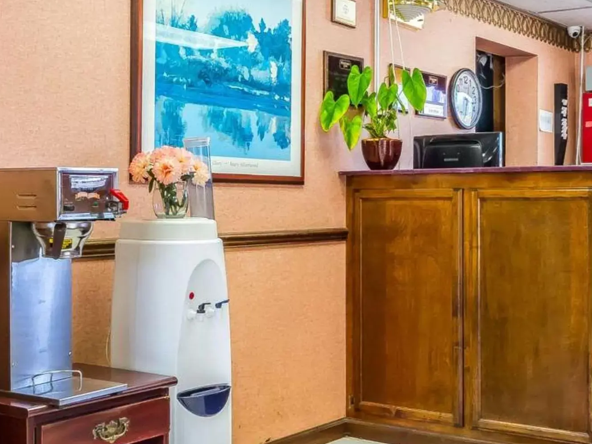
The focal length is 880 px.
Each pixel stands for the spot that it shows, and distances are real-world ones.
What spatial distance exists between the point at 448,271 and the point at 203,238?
5.67 feet

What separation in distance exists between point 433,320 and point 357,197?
799 millimetres

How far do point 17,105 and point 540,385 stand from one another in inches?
106

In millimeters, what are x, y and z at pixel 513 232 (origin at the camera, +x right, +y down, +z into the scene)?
(1081, 51, 4314)

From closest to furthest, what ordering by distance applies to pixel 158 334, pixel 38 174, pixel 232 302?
pixel 38 174 < pixel 158 334 < pixel 232 302

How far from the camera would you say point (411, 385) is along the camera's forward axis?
15.3ft

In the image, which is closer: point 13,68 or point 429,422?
point 13,68

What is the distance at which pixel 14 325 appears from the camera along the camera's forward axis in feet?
8.98

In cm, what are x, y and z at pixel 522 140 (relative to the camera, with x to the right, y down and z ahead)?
(179, -64, 682)

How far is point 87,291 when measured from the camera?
11.6 feet

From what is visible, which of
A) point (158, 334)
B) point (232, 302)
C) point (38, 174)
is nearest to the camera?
point (38, 174)

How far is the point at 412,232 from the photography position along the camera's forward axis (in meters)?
4.66

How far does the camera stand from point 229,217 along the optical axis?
4107mm

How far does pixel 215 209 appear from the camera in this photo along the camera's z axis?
4.01m

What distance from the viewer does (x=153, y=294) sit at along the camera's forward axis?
3.16 metres

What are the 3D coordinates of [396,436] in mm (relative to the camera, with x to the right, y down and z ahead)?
(538, 1136, 4705)

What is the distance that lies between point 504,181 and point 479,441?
51.3 inches

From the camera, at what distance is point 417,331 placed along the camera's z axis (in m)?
4.65

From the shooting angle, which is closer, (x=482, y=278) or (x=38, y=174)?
(x=38, y=174)

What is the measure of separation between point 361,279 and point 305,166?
2.42 ft

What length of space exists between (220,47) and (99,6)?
65 cm

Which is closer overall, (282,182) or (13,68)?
(13,68)

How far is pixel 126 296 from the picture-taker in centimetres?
320
